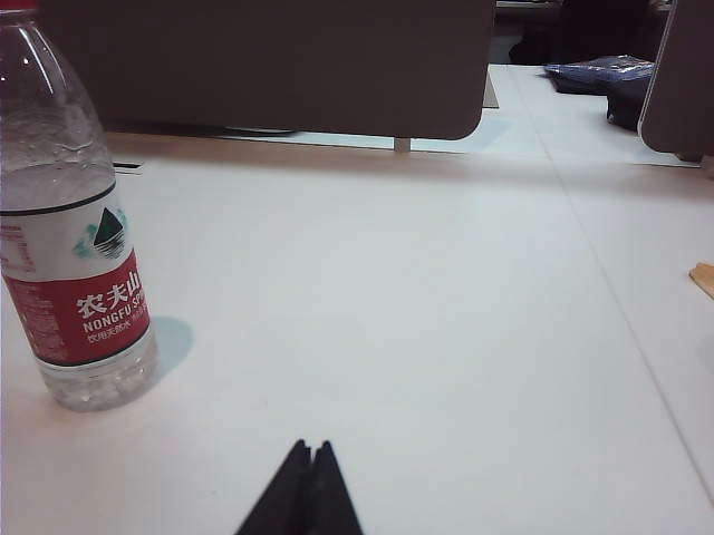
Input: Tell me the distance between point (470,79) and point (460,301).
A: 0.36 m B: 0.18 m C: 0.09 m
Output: A
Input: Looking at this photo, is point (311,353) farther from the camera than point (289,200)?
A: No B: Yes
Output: A
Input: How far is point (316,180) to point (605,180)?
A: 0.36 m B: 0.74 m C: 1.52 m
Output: A
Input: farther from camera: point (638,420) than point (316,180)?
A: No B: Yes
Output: A
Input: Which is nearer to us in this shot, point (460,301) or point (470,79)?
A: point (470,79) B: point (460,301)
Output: B
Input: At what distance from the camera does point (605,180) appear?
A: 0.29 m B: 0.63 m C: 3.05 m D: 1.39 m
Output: B
